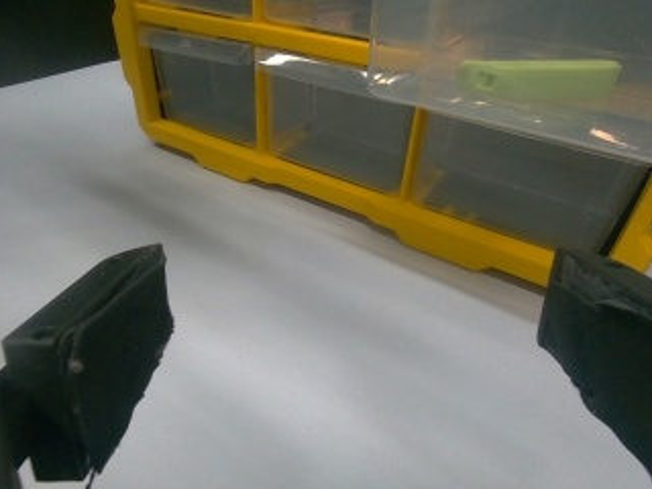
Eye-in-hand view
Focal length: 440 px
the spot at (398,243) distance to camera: 30 cm
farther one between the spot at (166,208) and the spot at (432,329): The spot at (166,208)
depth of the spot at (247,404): 20 cm
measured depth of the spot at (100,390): 7 cm
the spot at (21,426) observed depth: 6 cm
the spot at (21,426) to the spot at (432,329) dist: 21 cm
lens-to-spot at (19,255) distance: 27 cm
